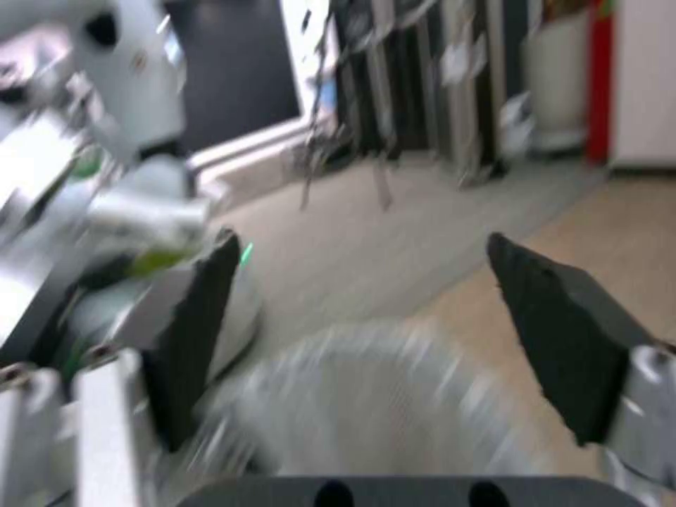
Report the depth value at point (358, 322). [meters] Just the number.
1.11
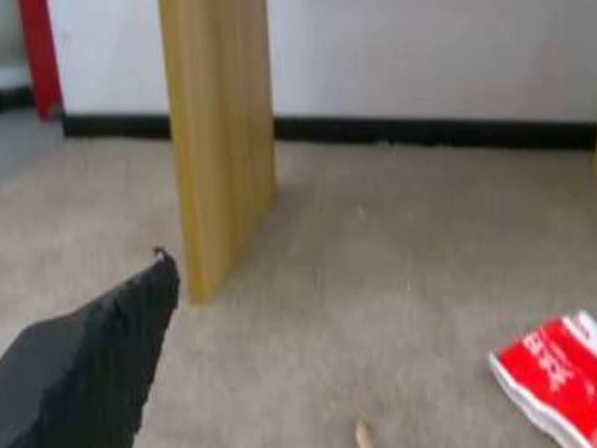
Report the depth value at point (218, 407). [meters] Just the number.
0.65
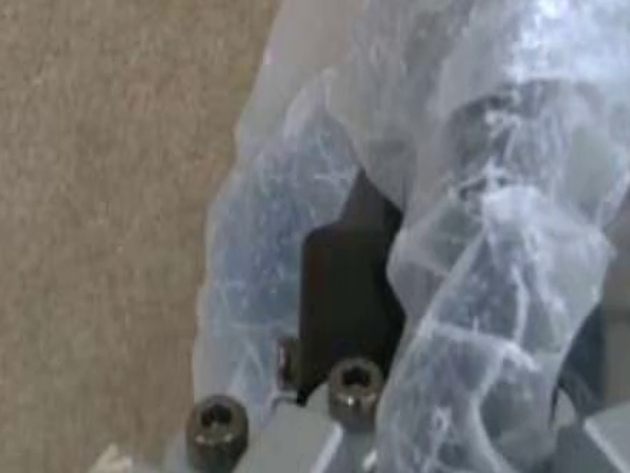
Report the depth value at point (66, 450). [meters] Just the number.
0.37
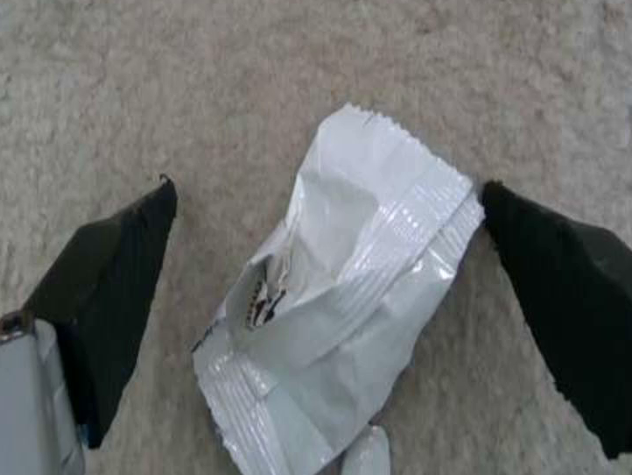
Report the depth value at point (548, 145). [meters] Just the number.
0.13
